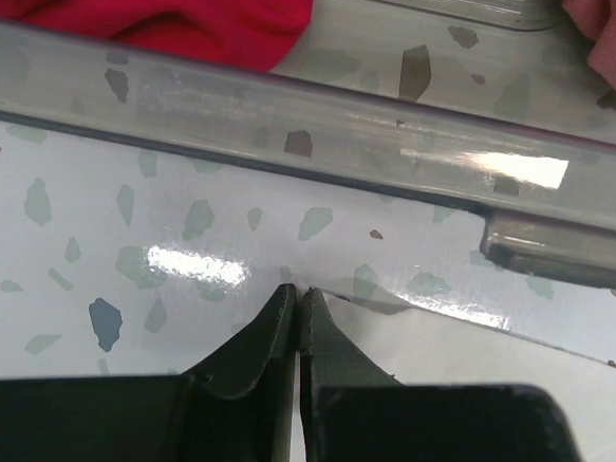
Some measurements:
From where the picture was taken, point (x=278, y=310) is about 11 cm away.
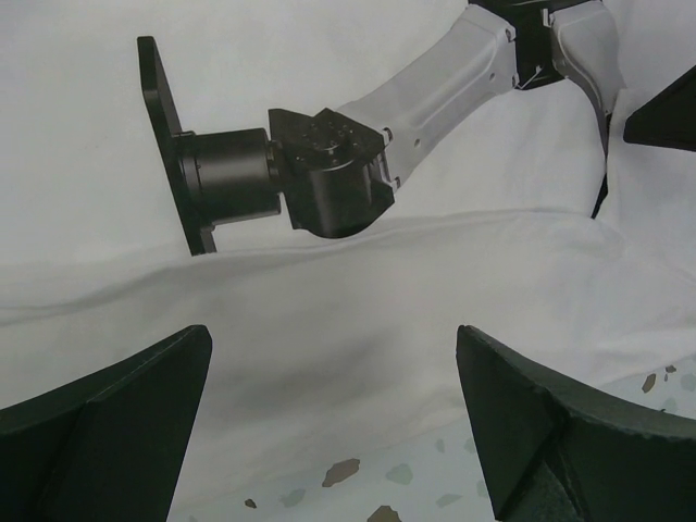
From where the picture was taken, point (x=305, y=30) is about 19 cm away.
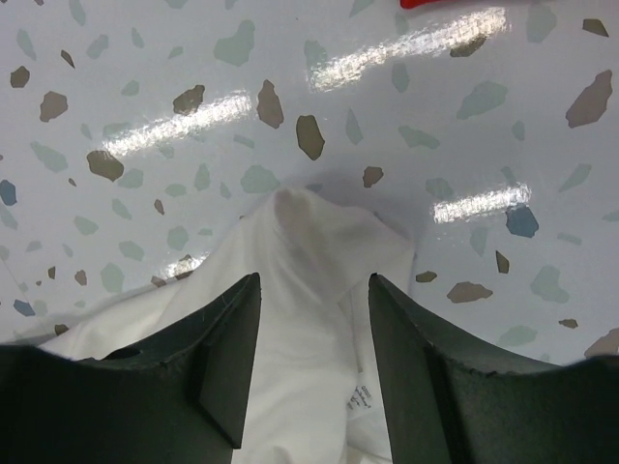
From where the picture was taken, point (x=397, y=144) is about 17 cm away.
